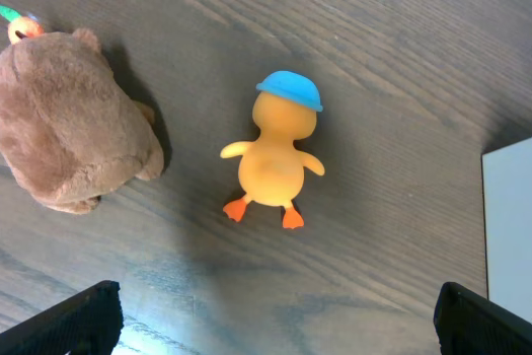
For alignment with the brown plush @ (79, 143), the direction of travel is left.
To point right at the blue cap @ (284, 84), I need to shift 8 millimetres to the right and 31 millimetres up.
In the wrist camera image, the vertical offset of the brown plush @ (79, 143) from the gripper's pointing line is 13 millimetres up.
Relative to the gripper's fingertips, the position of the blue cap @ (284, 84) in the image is higher.
